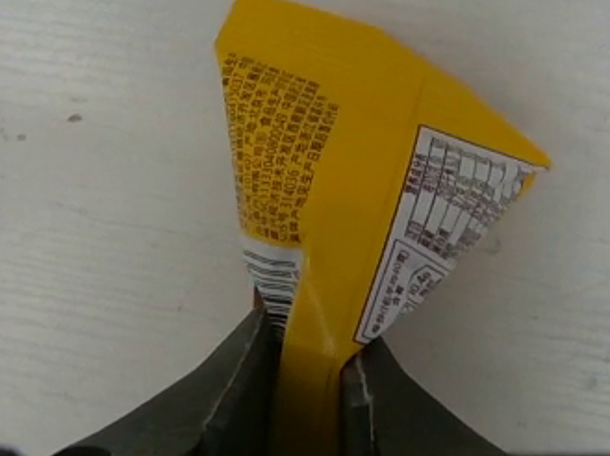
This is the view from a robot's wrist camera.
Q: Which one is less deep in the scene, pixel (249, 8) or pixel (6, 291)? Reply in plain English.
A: Pixel (249, 8) is closer.
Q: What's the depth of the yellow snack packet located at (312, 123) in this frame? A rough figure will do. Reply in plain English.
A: Approximately 129 mm.
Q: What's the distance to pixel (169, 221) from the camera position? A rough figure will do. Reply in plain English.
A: 168 mm from the camera.
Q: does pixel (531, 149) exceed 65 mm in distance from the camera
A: Yes
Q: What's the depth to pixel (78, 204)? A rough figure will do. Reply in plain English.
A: 173 mm.
